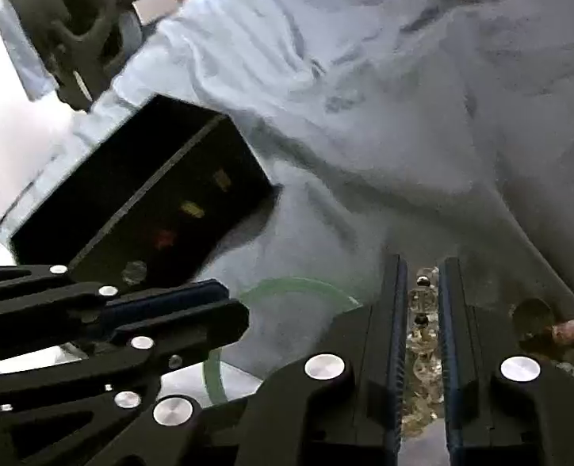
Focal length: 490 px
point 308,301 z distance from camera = 24.8 cm
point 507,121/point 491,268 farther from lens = point 507,121
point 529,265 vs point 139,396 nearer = point 139,396
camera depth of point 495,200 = 20.6 cm
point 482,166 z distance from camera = 22.3 cm
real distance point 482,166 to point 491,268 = 5.2 cm
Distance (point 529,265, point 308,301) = 11.0 cm
